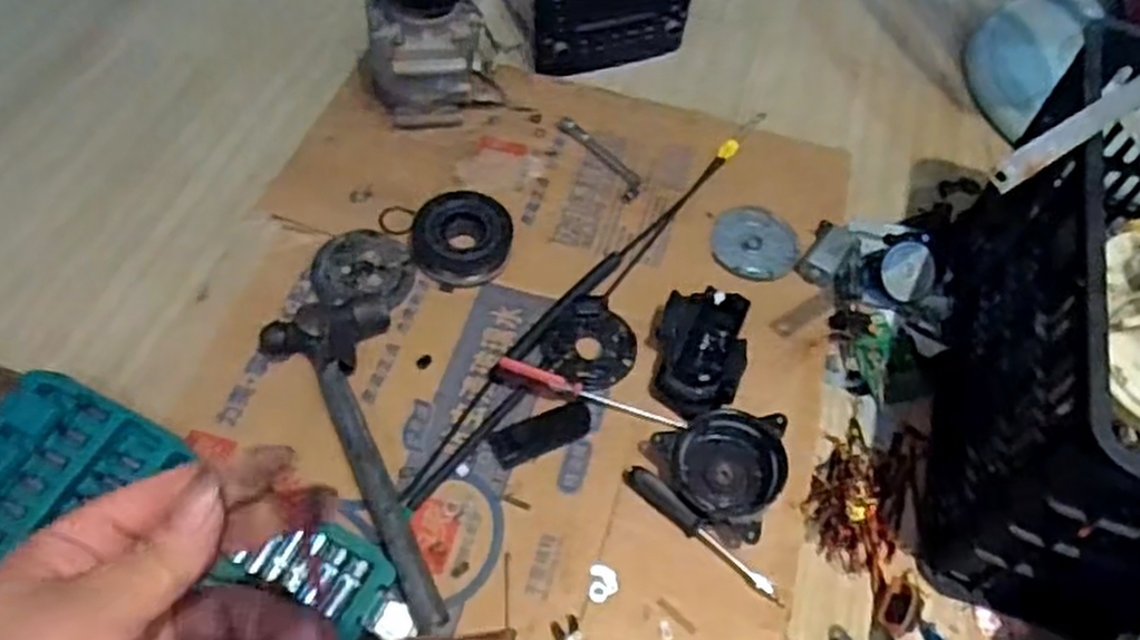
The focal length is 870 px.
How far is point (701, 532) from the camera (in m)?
0.76
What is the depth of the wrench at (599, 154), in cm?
102.2
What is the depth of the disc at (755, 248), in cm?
97.3
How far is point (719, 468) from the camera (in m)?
0.75
